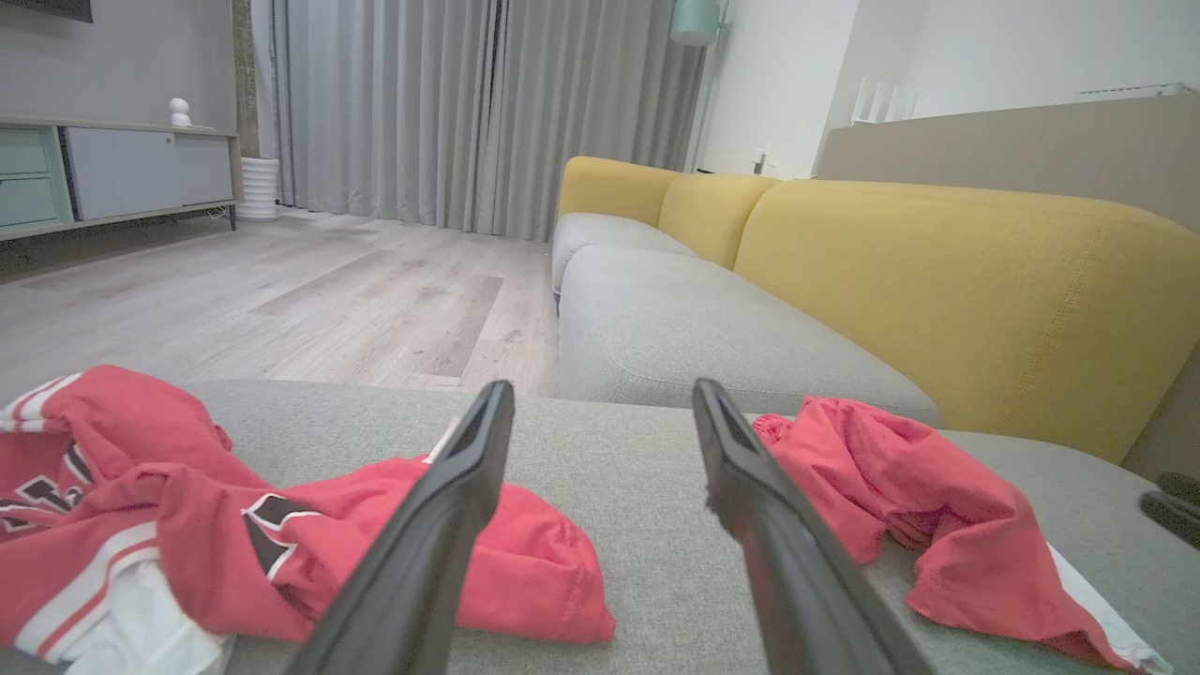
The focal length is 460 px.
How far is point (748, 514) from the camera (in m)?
0.076
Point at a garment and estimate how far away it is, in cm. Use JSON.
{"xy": [885, 476], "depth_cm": 26.9}
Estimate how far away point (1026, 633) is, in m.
0.223
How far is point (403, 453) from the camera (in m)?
0.314
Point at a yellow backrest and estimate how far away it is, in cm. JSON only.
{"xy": [1018, 293], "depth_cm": 66.2}
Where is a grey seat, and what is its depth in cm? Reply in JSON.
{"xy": [668, 322], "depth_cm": 77.6}
